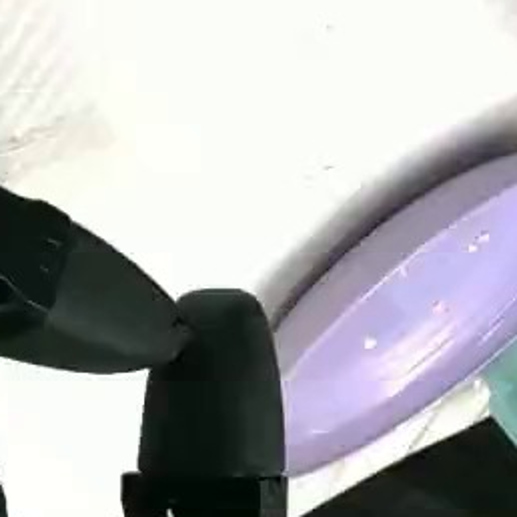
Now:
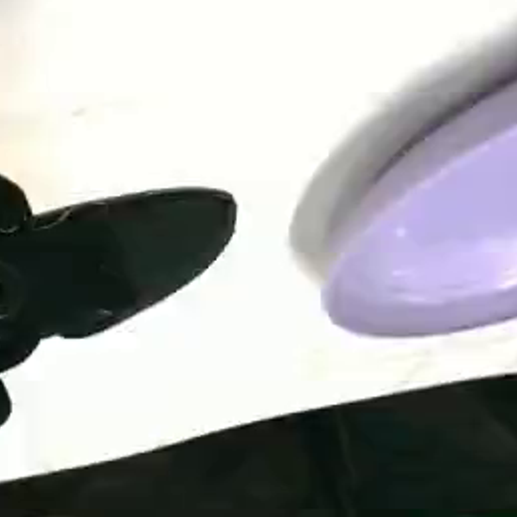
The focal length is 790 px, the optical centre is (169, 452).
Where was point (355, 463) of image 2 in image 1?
out of view
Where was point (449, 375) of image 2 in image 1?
[362, 473]
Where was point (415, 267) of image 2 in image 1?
[308, 406]
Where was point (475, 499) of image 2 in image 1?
out of view
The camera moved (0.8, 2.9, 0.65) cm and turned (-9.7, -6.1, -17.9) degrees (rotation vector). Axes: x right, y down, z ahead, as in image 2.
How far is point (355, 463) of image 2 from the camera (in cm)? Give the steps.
Match in image 1: out of view, so can't triangulate
Depth by eye ≈ 90.9 cm
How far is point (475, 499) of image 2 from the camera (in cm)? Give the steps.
Match in image 1: out of view, so can't triangulate
Depth by eye ≈ 92.0 cm
